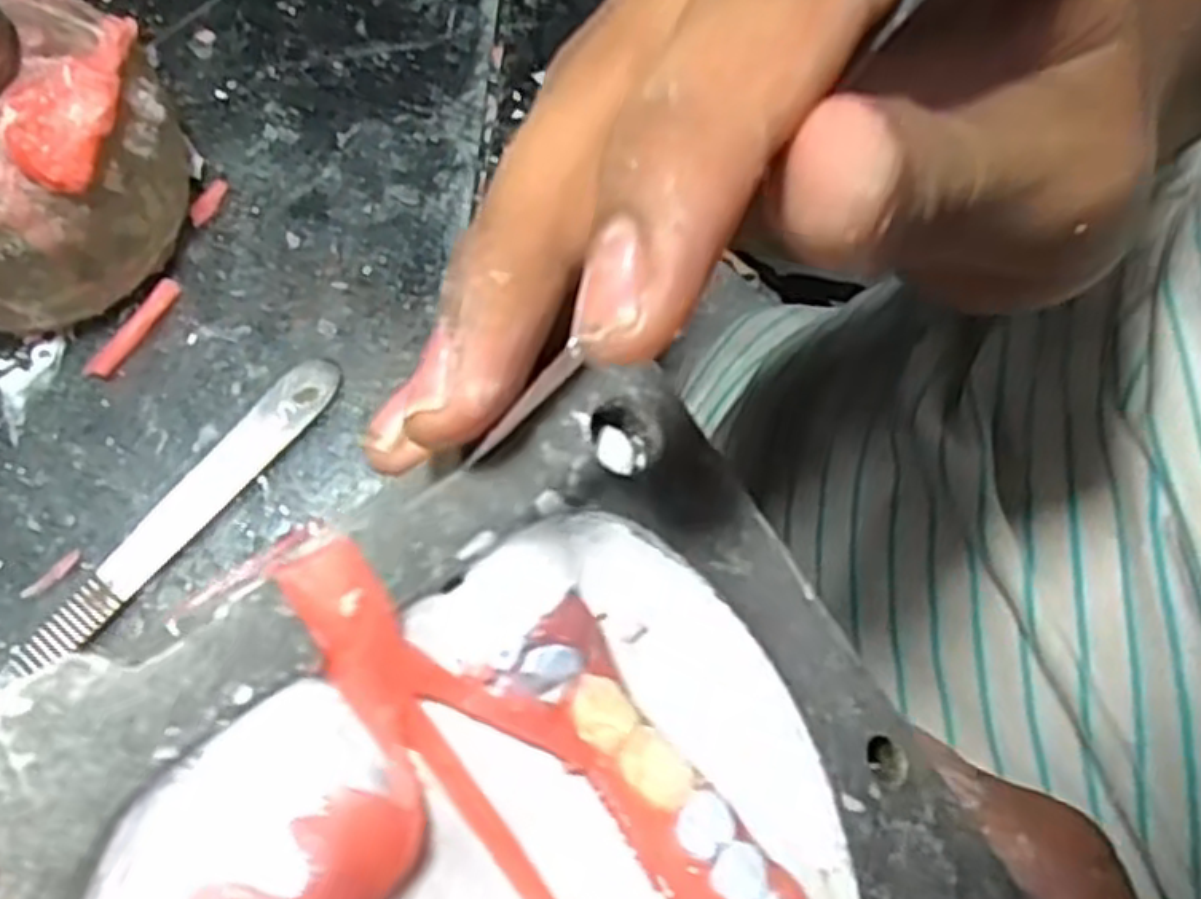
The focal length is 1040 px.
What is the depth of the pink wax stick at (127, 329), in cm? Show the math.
Edges: (177, 281), (91, 378)
Actual size ≈ 3.1 cm
Size in pixels = √((177 - 91)² + (378 - 281)²) = 130 px
Depth = focal length · actual size / size in pixels = 1040 · 3.1 / 130 = 24.8 cm
